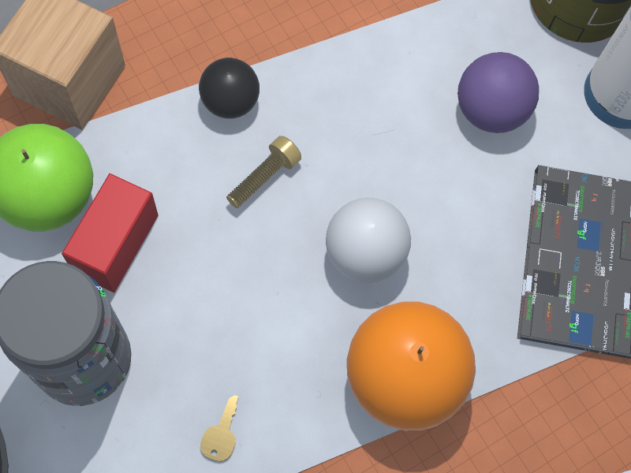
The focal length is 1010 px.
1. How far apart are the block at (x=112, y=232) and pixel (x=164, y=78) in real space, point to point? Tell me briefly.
Straight line: 0.145 m.
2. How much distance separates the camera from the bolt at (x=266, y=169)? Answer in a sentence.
It's 0.696 m away.
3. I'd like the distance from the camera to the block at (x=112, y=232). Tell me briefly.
Looks like 0.646 m.
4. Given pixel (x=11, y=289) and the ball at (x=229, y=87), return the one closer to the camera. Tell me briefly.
Should be pixel (x=11, y=289).
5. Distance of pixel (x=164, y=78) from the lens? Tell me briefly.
Roughly 0.735 m from the viewpoint.
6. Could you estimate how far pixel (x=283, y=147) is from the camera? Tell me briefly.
Approximately 0.695 m.
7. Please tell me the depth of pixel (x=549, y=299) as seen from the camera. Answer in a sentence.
It's 0.681 m away.
